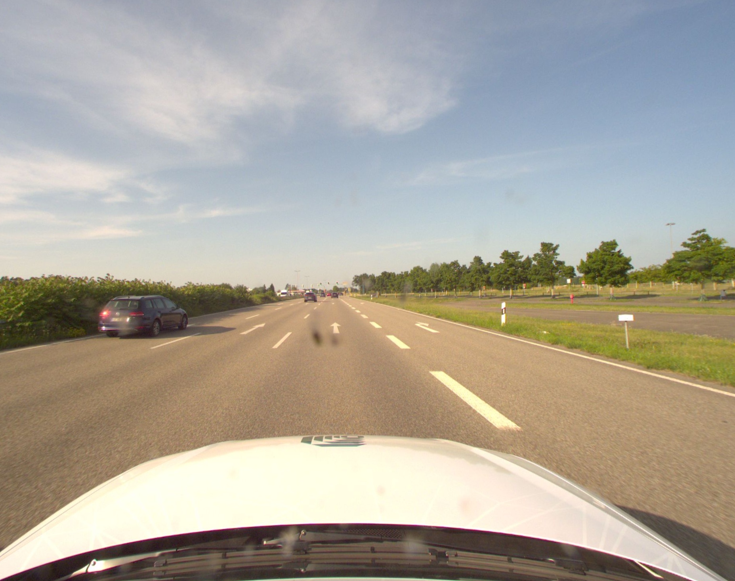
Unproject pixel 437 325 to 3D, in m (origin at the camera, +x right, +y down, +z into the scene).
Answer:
(2.92, 1.52, 17.10)

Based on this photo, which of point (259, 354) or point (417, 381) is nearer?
point (417, 381)

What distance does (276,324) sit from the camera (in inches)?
712

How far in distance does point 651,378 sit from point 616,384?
2.96ft

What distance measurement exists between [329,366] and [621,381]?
5.07m

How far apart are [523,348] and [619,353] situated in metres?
2.09

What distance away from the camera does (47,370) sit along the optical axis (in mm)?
7208

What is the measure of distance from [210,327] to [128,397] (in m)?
11.8

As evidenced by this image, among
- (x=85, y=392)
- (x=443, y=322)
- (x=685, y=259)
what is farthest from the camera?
(x=685, y=259)

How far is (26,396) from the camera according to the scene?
17.5 ft

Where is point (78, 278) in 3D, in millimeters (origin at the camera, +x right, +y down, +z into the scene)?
(-12103, -521, 14817)

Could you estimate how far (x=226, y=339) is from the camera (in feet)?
40.6

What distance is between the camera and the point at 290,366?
778 cm

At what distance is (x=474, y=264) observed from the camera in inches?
3012

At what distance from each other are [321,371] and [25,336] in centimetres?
1053

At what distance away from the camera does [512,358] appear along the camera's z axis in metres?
8.90

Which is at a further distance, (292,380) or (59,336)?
(59,336)

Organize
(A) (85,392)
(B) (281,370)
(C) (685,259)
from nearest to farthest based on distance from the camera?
(A) (85,392) → (B) (281,370) → (C) (685,259)

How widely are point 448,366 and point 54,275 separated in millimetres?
15050

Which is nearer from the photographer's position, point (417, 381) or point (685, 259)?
point (417, 381)

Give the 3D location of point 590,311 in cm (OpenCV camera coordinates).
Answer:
(2003, 186, 3758)

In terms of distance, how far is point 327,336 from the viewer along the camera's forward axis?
1309 centimetres

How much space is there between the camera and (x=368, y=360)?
8.48 m
